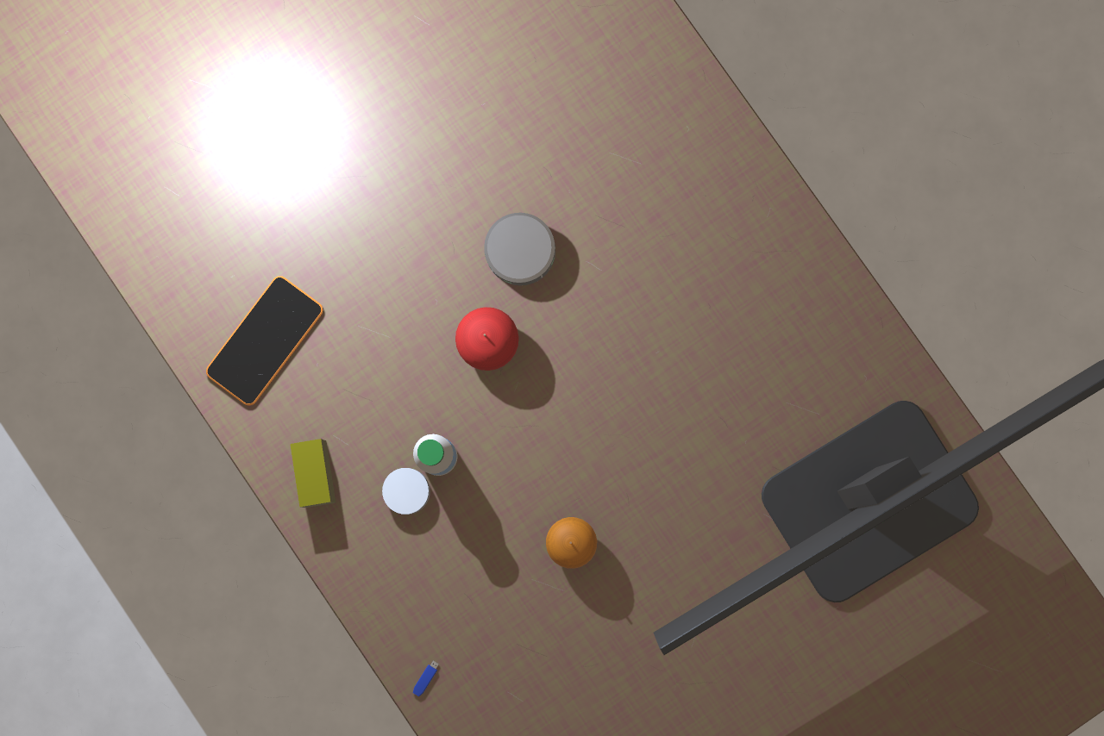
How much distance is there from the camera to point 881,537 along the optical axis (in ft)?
7.701

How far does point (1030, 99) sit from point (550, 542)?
1.229 m

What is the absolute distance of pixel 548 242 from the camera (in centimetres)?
236.8

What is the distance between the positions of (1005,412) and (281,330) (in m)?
1.210

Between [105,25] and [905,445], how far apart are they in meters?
1.106

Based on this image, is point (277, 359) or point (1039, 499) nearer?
point (277, 359)

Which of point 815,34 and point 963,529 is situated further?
point 815,34

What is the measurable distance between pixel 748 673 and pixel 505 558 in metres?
0.319

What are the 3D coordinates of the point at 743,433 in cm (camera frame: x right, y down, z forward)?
(22.9, 7.8, 237.4)

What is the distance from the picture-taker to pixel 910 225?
306.5 cm

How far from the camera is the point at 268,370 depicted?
7.850 feet

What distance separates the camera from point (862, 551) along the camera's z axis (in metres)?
2.347

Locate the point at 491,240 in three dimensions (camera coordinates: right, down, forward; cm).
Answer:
(-7.3, -15.3, 237.1)

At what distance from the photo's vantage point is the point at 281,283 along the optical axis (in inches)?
94.57

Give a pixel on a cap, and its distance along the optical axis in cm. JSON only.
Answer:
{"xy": [405, 490], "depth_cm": 236.2}

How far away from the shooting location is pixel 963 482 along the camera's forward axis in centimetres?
235.0

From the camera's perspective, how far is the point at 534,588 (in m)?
2.366

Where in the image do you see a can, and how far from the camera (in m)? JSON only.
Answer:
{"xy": [519, 248], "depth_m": 2.369}
